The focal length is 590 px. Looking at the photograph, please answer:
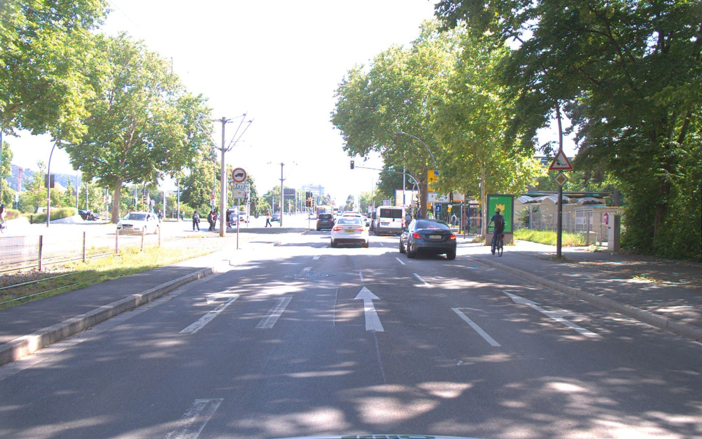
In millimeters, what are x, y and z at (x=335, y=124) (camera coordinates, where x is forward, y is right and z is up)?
(55147, -1956, 8171)

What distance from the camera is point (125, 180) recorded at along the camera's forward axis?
60.0 metres

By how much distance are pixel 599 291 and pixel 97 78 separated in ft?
109

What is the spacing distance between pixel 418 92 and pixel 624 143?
3188cm

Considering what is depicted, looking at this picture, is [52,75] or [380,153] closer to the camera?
[52,75]

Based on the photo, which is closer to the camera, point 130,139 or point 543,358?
point 543,358

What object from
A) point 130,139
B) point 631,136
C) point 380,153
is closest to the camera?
point 631,136

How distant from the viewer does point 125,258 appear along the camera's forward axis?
19213 mm

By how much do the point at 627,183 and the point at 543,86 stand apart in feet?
22.9

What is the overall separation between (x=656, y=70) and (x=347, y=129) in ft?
115

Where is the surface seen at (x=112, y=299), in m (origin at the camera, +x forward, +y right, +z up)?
(9.95, -4.12, -1.34)

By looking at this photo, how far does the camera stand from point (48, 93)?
32.2m

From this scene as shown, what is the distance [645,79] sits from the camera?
2178 centimetres

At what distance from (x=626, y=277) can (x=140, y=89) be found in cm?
5066

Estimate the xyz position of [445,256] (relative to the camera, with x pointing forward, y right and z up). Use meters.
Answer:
(22.62, 3.38, -1.48)

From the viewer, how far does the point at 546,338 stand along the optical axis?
763 centimetres

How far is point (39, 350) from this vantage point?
23.0 ft

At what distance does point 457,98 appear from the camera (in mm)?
33403

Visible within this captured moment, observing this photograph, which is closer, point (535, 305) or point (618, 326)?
point (618, 326)

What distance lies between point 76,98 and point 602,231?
2794 centimetres

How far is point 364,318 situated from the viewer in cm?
877

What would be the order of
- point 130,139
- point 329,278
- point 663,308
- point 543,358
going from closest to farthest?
point 543,358 < point 663,308 < point 329,278 < point 130,139

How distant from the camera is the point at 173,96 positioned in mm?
60674
